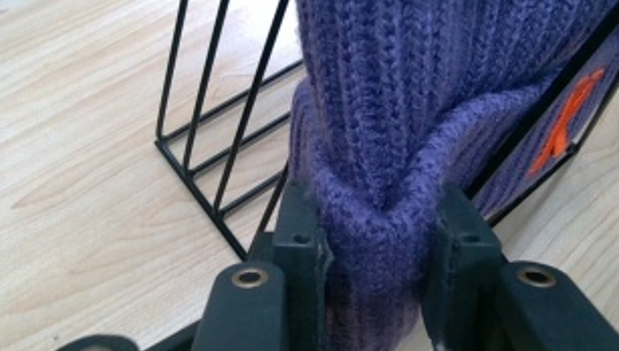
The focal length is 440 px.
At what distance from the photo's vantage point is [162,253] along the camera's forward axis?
0.735ft

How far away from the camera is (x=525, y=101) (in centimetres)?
9.0

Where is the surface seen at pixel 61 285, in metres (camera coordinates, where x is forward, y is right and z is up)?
(0.216, -0.122, -0.054)

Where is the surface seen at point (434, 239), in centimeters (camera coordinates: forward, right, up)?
(8.0, 2.3, -1.2)

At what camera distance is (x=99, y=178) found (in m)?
0.25

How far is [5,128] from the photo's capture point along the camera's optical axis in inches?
10.60

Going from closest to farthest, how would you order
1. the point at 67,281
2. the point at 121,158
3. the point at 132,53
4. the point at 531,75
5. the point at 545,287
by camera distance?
the point at 545,287 → the point at 531,75 → the point at 67,281 → the point at 121,158 → the point at 132,53

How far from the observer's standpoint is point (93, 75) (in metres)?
0.29

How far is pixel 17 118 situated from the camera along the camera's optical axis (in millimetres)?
274

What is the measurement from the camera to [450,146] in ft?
0.27

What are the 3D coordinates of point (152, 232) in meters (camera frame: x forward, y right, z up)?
(0.230, -0.082, -0.030)

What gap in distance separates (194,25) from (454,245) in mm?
292

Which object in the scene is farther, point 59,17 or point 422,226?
point 59,17

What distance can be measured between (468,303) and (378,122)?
0.114 ft

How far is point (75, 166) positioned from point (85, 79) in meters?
0.07

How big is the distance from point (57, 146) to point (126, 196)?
0.06 meters

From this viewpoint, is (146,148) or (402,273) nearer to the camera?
(402,273)

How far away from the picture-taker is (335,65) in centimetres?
7.2

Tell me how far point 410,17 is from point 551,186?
214 millimetres

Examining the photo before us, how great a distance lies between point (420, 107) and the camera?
0.249ft

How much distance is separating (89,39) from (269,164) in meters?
0.17

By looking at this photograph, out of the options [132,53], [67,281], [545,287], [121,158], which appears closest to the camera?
[545,287]

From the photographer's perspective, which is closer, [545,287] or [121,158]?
[545,287]
